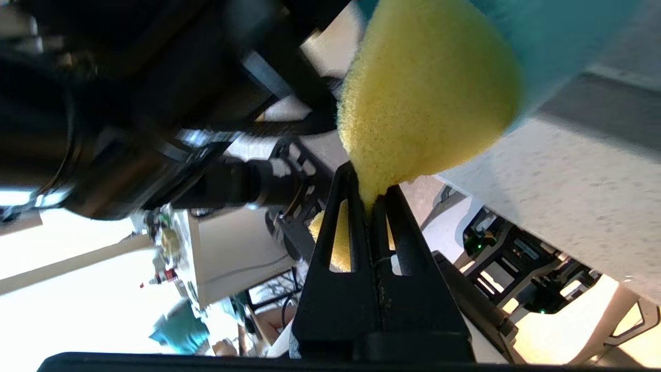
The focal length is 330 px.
between pixel (276,167) and pixel (59,336) which is further from camera
pixel (59,336)

between pixel (594,316) and pixel (114,306) which is further from camera
pixel (114,306)

between pixel (43,311) and pixel (577,232) which is further from camera
pixel (43,311)

